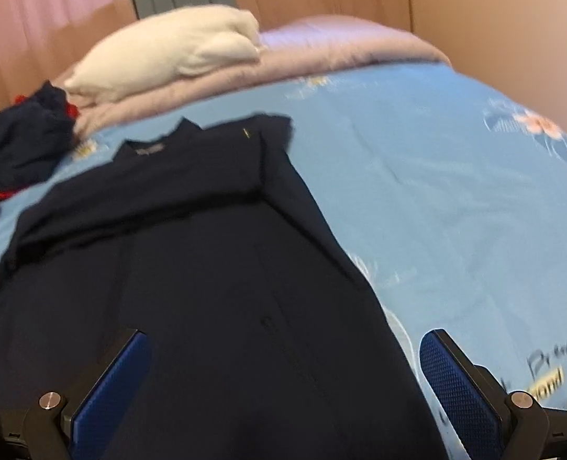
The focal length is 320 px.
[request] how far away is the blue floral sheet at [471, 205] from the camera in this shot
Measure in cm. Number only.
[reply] 30.6
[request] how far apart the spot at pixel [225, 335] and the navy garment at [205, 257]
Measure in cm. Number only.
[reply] 9.7
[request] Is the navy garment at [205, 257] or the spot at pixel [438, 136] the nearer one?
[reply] navy garment at [205, 257]
